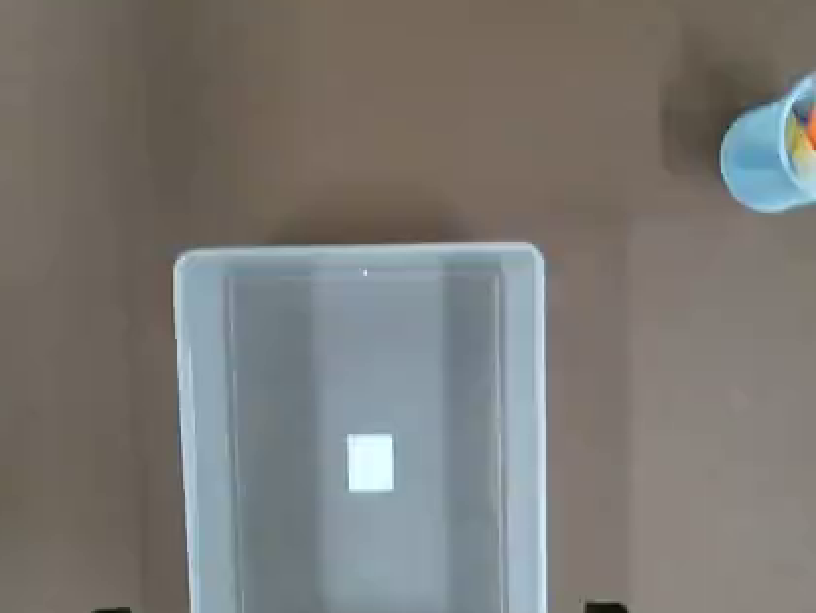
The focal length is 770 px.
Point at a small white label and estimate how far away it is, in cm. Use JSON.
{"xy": [369, 452], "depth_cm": 59.9}
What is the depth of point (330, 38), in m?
0.581
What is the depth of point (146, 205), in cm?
58.4
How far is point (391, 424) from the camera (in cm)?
59.8
